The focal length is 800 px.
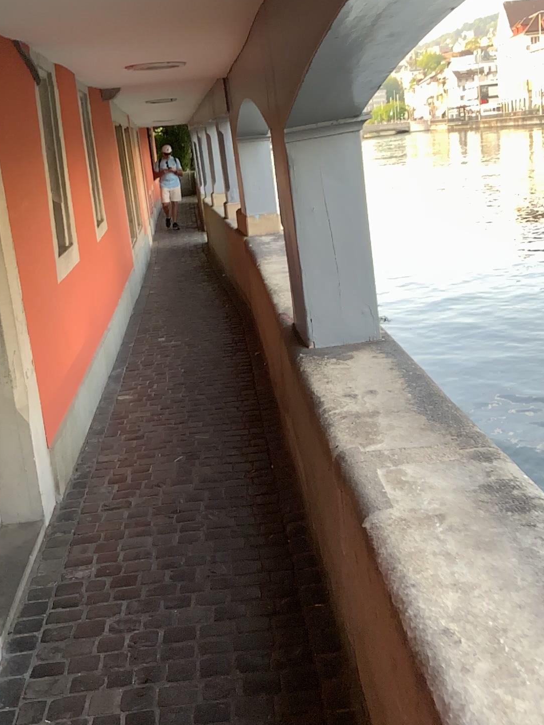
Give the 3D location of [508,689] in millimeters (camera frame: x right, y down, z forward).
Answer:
(351, 485, 1224)

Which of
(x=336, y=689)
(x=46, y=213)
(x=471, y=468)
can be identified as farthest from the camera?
(x=46, y=213)

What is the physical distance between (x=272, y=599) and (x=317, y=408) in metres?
0.64

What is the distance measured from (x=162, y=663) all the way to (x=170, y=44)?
2850 mm

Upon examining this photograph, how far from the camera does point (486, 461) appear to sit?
79.0 inches

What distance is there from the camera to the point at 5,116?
3265 millimetres

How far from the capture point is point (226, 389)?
16.1ft

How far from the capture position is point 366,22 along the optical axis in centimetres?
174

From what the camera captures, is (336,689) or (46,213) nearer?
(336,689)

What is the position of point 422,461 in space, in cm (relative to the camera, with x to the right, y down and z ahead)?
(38, 25, 204)

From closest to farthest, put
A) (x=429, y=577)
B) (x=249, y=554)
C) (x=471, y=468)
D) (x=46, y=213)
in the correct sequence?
1. (x=429, y=577)
2. (x=471, y=468)
3. (x=249, y=554)
4. (x=46, y=213)

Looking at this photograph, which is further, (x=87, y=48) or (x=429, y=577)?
(x=87, y=48)

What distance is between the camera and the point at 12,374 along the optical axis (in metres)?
3.18

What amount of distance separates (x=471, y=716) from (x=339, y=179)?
219 cm

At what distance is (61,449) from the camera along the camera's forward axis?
4006mm

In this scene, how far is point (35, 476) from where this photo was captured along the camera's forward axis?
3.30m

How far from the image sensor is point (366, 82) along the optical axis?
7.93 ft

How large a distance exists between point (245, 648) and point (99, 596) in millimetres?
613

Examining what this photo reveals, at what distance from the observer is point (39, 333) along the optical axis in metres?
3.48

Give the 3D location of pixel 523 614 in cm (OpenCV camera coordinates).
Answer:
(43, 43, 139)

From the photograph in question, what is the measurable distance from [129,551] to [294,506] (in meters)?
0.69

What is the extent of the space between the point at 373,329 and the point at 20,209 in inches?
62.2
